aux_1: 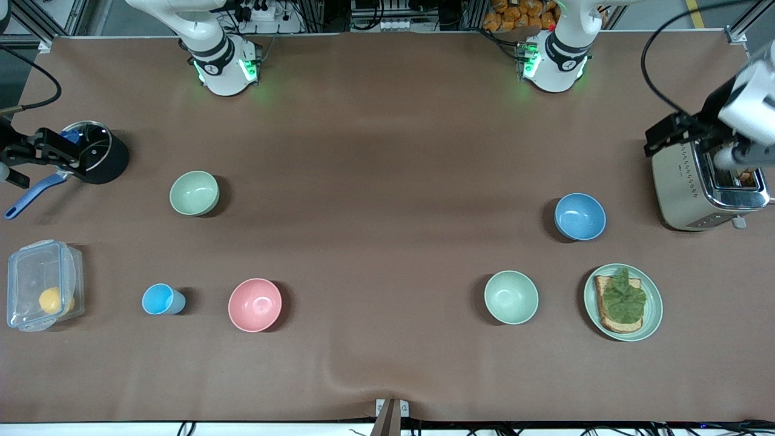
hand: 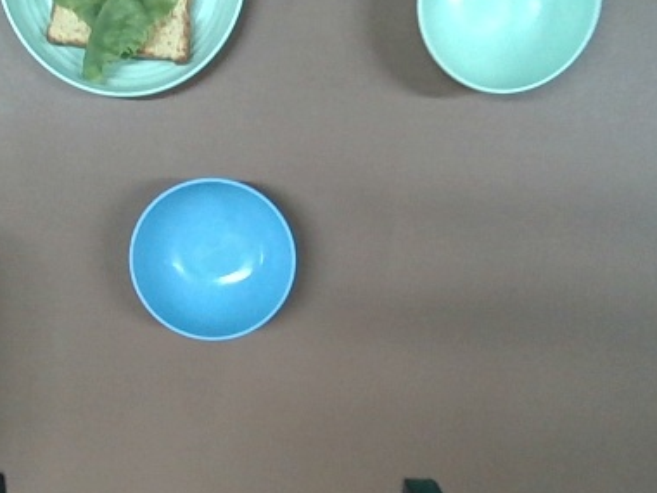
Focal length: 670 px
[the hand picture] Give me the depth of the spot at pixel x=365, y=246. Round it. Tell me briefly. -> The spot at pixel x=365, y=246 sits about 60cm away.
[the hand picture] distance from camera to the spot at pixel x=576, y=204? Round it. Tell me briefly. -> Depth: 61cm.
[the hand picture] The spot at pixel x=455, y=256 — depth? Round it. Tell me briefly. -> Somewhere near 61cm.
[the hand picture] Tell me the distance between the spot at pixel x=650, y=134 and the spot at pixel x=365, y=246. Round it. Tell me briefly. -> My estimate is 26cm.
